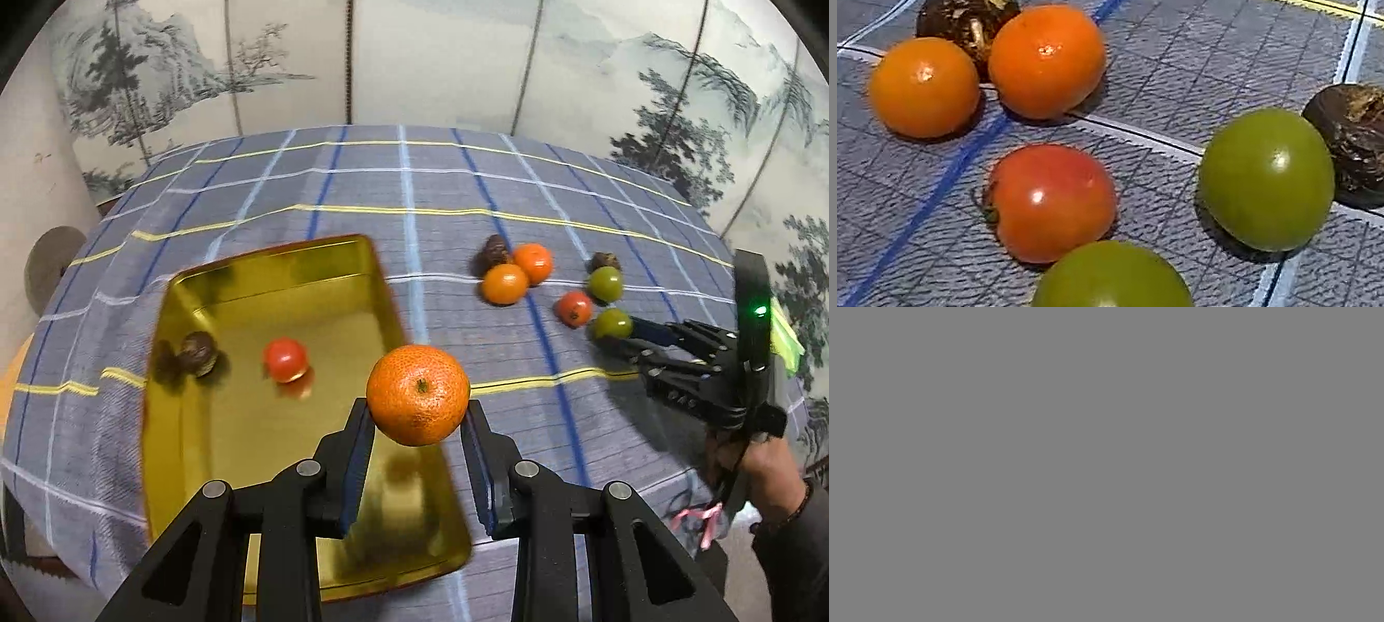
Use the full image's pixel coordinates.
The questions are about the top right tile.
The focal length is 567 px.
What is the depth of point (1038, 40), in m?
0.176
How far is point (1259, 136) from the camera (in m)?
0.136
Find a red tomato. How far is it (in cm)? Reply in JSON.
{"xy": [1052, 201], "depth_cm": 14.1}
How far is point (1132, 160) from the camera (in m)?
0.180
